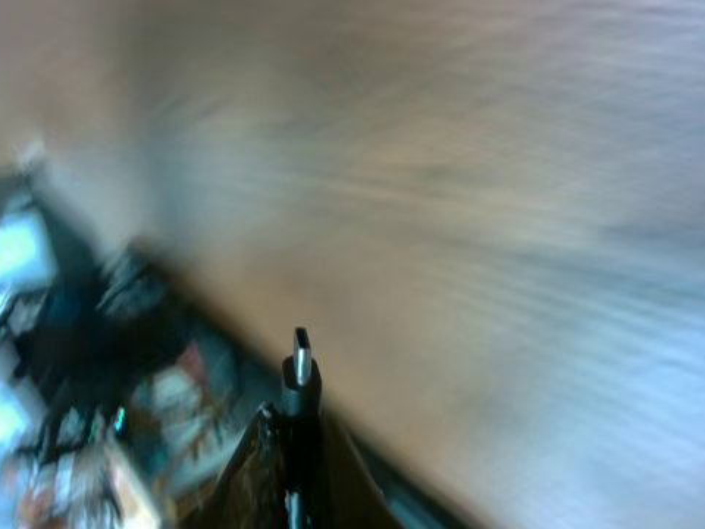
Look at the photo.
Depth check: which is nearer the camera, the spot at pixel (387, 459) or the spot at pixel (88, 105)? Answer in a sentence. The nearer to the camera, of the spot at pixel (387, 459) and the spot at pixel (88, 105), is the spot at pixel (387, 459).
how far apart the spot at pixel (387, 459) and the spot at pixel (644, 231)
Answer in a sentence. The segment joining the spot at pixel (387, 459) and the spot at pixel (644, 231) has a length of 0.229 m.
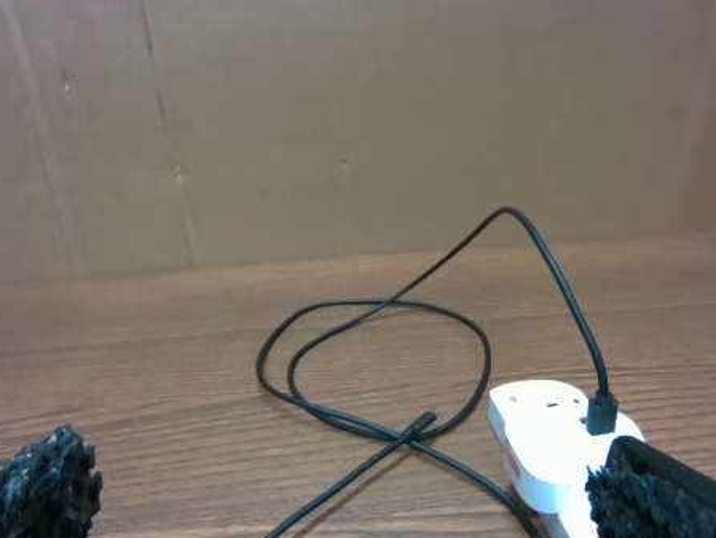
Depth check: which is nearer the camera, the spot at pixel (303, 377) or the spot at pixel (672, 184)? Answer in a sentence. The nearer to the camera, of the spot at pixel (303, 377) and the spot at pixel (672, 184), is the spot at pixel (303, 377).
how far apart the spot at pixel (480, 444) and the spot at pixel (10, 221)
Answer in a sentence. The segment joining the spot at pixel (480, 444) and the spot at pixel (10, 221) has a length of 0.585 m.
